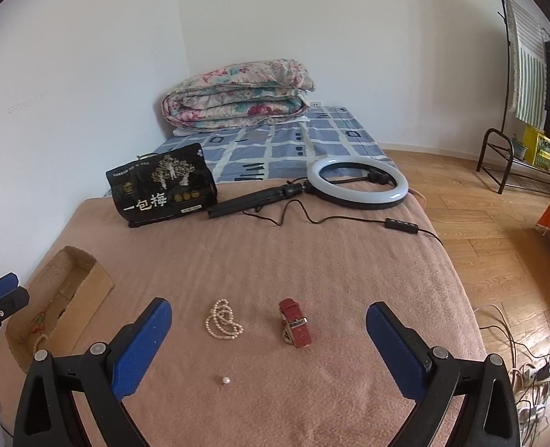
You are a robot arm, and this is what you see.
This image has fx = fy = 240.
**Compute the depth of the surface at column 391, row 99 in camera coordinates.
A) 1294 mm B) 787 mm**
A

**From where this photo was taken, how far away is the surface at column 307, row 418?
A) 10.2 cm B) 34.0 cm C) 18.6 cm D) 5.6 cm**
C

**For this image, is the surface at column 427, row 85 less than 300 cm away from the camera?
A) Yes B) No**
A

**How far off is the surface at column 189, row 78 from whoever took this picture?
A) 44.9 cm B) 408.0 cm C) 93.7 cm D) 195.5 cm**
C

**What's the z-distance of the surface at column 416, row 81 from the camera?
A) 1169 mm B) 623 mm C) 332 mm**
A

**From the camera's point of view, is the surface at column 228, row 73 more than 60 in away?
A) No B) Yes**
A

